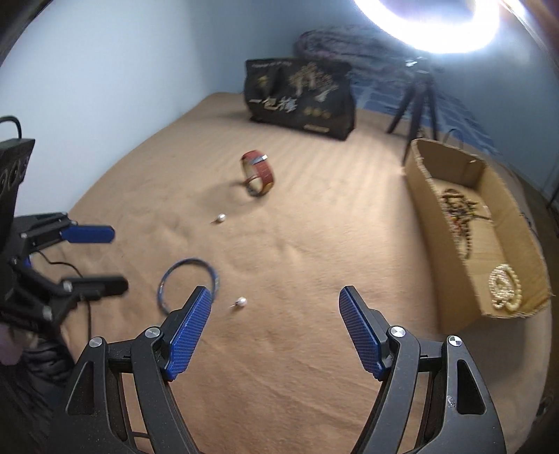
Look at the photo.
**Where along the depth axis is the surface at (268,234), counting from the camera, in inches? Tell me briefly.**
The depth of the surface at (268,234) is 9.3 in.

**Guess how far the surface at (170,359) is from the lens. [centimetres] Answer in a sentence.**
In this image, the depth of the surface at (170,359) is roughly 6.1 cm.

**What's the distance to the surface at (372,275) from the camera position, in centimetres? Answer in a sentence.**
The surface at (372,275) lies at roughly 19.3 cm from the camera.

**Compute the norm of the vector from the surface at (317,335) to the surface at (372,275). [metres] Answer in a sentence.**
The direct distance between the surface at (317,335) and the surface at (372,275) works out to 0.080 m.

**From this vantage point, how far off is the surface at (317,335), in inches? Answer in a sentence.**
The estimated depth of the surface at (317,335) from the camera is 6.5 in.

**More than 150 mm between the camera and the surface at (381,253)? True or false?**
True.

